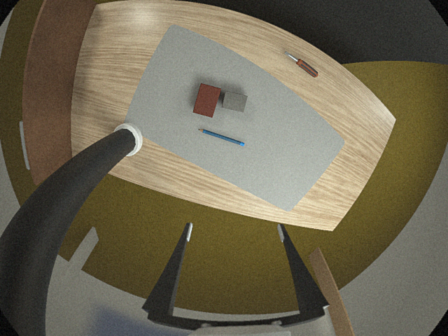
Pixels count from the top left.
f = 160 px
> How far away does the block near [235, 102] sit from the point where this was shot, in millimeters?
336 mm
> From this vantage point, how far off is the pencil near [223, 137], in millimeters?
390 mm
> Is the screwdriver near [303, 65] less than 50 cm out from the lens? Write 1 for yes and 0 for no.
1
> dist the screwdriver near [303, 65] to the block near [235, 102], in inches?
7.5 in
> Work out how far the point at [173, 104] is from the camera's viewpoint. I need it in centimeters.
36.1 cm
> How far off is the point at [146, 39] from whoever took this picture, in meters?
0.284 m
